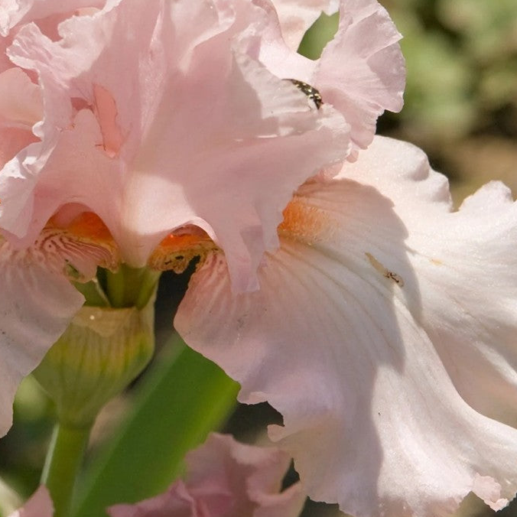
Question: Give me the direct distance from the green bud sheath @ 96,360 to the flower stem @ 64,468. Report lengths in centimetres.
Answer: 3.3 cm

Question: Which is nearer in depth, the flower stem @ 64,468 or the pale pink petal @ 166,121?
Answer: The pale pink petal

